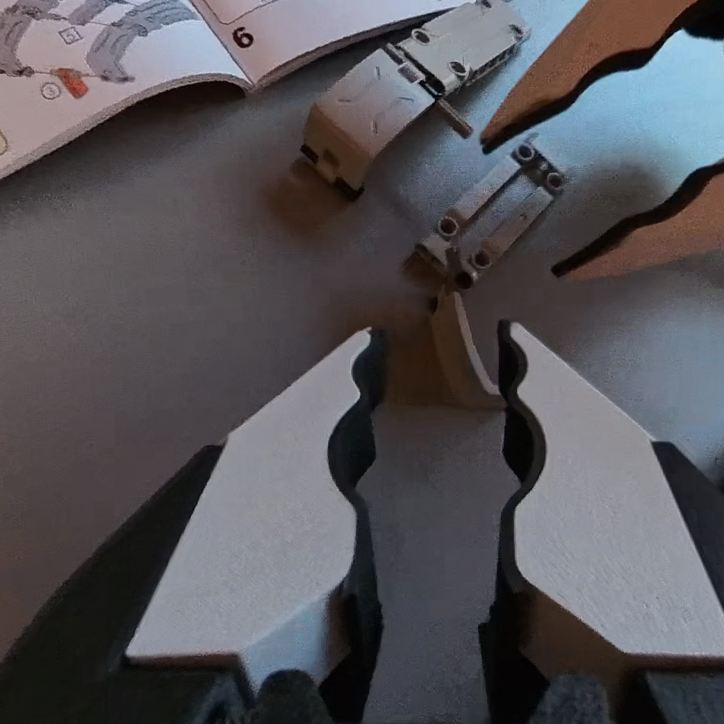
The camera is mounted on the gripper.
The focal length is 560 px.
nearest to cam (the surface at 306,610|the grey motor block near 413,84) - The surface at 306,610.
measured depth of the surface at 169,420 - 17.0 centimetres.
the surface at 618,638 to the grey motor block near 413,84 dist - 17.6 centimetres.
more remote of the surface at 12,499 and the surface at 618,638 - The surface at 12,499.
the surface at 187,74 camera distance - 18.2 centimetres.
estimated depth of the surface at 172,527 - 8.4 centimetres.
